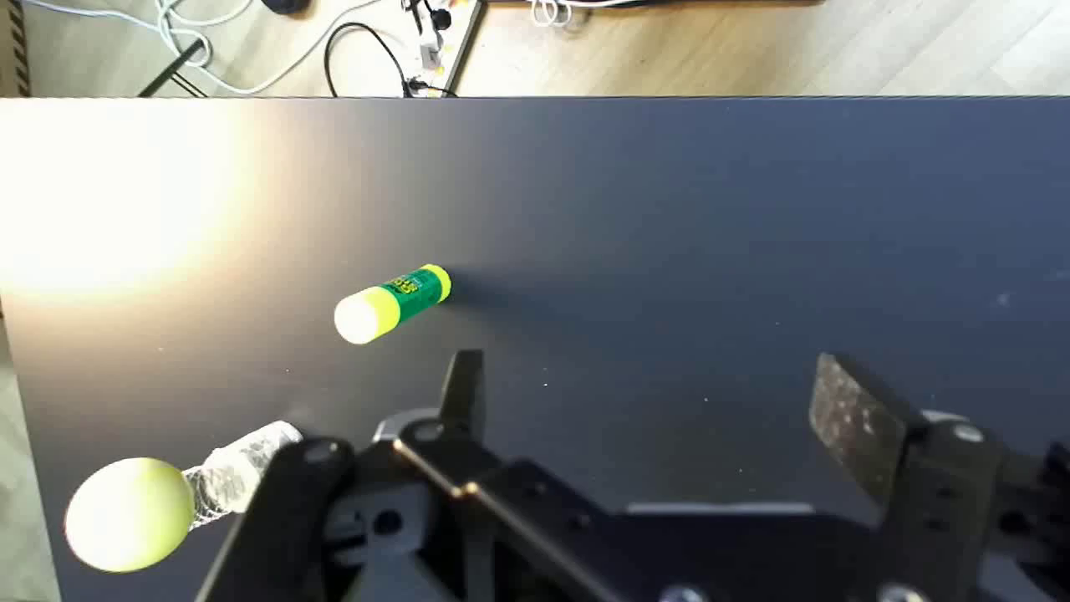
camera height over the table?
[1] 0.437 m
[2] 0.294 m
[1]
